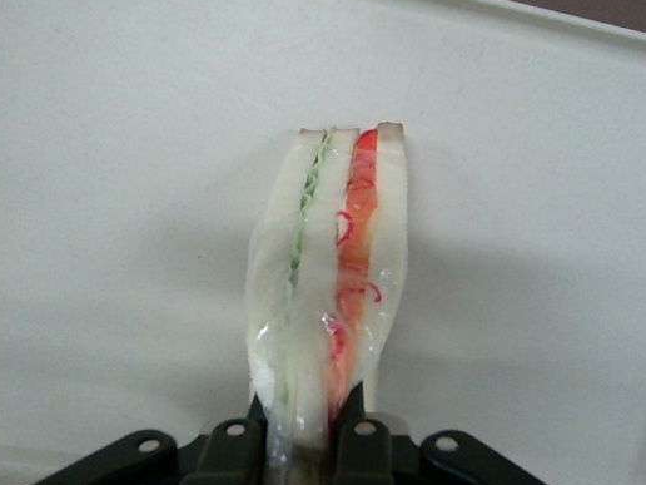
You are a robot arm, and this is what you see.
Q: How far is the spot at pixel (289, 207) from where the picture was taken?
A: About 165 mm from the camera.
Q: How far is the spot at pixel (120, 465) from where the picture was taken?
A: About 106 mm from the camera.
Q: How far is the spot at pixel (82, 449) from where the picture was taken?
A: About 247 mm from the camera.
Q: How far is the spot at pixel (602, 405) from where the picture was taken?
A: About 244 mm from the camera.
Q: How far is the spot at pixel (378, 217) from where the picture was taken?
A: About 160 mm from the camera.
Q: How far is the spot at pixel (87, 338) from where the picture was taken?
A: About 238 mm from the camera.
